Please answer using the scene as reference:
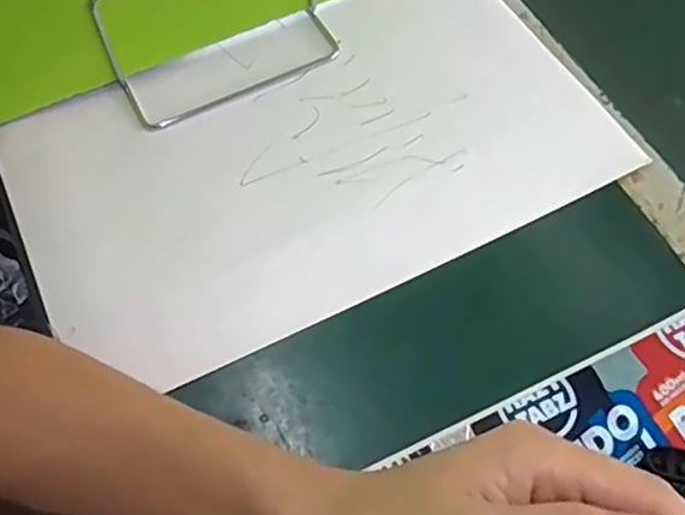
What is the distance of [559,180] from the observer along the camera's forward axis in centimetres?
41.5

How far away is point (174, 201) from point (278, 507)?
0.749 ft

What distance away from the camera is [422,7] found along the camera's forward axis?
1.634ft

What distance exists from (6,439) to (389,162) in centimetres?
26.4

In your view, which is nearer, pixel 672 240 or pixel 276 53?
pixel 672 240

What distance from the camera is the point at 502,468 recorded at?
22.2 cm

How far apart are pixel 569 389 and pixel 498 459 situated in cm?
14.2

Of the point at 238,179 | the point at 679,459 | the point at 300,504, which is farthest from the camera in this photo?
the point at 238,179

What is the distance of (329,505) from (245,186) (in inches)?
9.06

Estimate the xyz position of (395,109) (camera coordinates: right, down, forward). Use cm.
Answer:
(3.5, -9.9, 44.7)

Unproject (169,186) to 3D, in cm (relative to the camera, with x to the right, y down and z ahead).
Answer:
(-10.9, -4.5, 41.8)

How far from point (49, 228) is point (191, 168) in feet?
0.304

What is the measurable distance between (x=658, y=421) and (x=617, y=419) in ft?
0.064

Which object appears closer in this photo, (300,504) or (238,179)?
(300,504)

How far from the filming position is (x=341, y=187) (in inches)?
16.42

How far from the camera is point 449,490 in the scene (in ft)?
0.712

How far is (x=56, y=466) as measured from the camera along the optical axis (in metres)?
0.275

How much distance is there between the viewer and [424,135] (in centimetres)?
43.6

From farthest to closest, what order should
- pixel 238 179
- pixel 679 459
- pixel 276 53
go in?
pixel 276 53
pixel 238 179
pixel 679 459

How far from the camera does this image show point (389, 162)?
16.73 inches

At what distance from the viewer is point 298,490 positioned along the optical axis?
246mm

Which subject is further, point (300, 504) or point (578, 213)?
point (578, 213)

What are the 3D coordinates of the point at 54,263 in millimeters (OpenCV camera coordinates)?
(-168, 3, 386)
